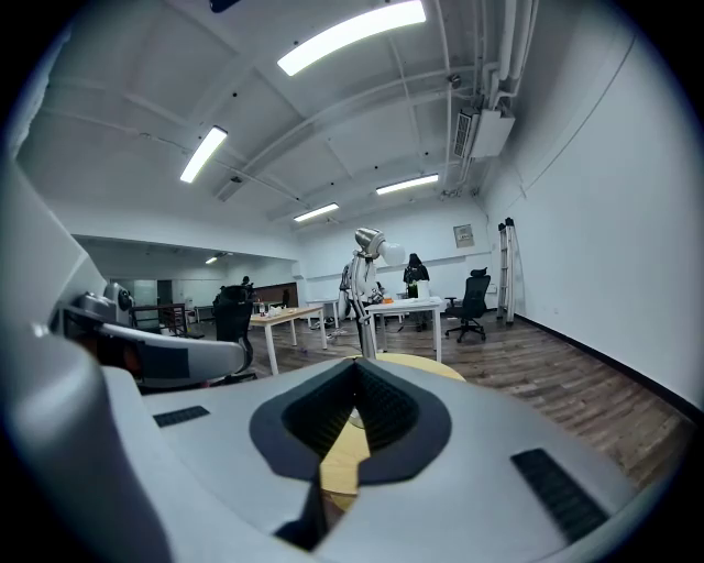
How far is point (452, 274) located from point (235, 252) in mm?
5461

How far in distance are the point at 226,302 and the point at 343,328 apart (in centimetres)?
319.6

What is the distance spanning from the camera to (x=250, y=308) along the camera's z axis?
1601 millimetres

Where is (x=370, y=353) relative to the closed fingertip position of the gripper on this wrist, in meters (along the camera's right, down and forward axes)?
(0.048, 0.130, 0.269)

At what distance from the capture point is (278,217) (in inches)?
177.03

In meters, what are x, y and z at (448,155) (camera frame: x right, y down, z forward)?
(1.598, -2.047, 2.187)

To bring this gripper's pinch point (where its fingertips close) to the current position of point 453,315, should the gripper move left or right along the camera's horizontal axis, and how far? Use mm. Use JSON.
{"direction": "right", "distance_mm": 1600}

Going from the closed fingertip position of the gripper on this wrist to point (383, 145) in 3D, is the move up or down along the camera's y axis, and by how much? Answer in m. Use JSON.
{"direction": "up", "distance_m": 2.475}

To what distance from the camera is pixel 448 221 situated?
12.449 feet

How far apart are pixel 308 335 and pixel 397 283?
267.3 centimetres

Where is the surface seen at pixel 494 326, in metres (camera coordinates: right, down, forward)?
(2.554, 0.881, 2.399)

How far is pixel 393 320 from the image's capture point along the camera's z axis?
419.0 centimetres

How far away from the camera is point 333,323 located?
4.557 metres

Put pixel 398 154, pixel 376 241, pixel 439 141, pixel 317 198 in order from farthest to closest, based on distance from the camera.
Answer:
pixel 317 198, pixel 398 154, pixel 439 141, pixel 376 241

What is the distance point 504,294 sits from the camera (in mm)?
2582

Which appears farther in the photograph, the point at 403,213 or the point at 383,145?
the point at 403,213

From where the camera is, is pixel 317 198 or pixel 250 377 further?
pixel 317 198

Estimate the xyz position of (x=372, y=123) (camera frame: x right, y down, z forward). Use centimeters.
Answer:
(30.8, -245.1, 207.2)

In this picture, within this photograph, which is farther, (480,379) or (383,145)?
(383,145)

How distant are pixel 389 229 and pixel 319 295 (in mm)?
3120

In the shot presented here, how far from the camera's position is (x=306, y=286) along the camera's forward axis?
5.713 metres

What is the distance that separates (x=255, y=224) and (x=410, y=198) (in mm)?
4368

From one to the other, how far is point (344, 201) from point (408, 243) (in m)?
2.080

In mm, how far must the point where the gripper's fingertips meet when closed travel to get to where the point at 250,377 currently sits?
2296

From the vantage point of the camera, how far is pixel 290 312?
7.498 feet

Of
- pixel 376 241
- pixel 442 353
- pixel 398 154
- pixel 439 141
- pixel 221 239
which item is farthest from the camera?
pixel 221 239

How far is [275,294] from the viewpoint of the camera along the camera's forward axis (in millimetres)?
6143
